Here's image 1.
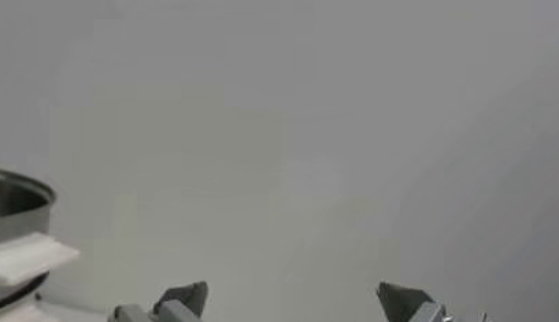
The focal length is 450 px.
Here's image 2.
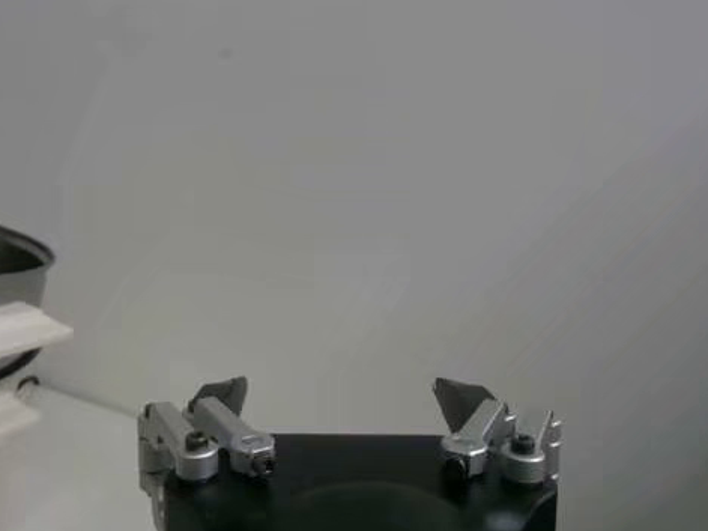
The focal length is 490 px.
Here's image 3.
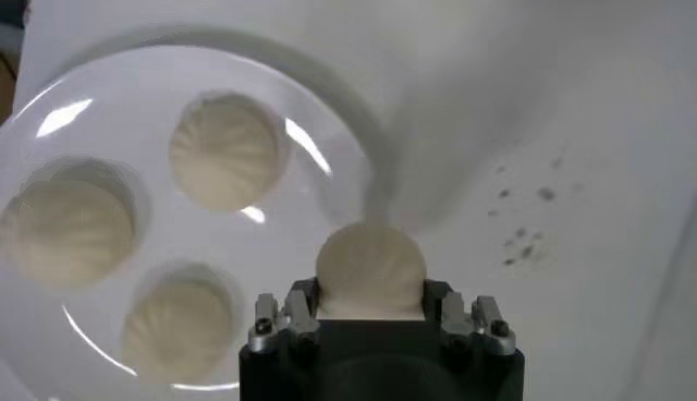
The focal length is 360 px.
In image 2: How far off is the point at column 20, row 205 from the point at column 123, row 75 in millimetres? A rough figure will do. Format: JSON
{"value_mm": 219}
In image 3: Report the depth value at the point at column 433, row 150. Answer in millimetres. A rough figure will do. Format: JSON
{"value_mm": 341}
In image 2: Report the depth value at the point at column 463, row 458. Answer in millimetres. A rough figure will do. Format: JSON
{"value_mm": 151}
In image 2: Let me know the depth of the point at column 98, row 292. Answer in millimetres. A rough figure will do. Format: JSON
{"value_mm": 605}
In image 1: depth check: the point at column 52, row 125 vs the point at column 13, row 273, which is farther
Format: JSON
{"value": "point at column 52, row 125"}
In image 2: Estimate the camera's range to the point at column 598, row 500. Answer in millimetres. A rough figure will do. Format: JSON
{"value_mm": 566}
